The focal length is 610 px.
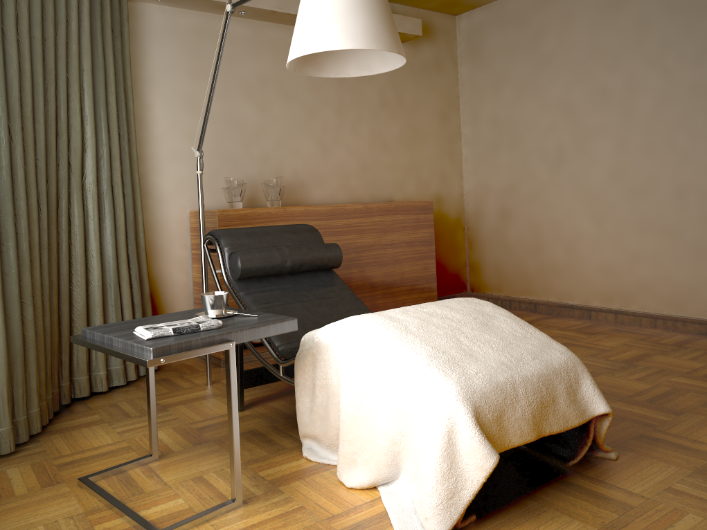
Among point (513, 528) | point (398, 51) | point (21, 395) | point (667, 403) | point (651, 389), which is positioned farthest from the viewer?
point (651, 389)

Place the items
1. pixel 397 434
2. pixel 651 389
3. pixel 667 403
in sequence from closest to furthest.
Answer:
1. pixel 397 434
2. pixel 667 403
3. pixel 651 389

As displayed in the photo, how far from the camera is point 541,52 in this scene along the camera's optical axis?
4.45m

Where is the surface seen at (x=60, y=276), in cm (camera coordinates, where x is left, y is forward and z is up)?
(136, 285, -5)

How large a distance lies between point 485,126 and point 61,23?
330 centimetres

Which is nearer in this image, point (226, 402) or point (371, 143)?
point (226, 402)

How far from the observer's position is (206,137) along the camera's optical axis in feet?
12.6

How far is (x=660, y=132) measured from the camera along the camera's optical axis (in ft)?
12.6

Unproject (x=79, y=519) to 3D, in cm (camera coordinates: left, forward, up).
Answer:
(80, 187, -74)

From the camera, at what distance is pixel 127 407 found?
2898mm

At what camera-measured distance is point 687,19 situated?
142 inches

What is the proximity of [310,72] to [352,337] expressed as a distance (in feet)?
3.58

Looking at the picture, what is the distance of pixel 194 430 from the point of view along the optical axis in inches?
100

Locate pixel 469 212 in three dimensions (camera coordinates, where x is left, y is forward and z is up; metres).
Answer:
(-0.99, 5.20, 0.45)

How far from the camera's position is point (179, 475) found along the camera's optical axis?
2.13m

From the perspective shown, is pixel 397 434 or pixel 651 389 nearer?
pixel 397 434

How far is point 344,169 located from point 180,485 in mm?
2854

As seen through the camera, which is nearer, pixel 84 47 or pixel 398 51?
pixel 398 51

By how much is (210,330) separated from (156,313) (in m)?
1.98

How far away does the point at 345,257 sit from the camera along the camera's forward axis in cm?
399

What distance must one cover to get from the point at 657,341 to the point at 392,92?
256 cm

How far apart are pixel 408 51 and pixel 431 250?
1652 millimetres

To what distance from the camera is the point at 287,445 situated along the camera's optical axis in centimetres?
234
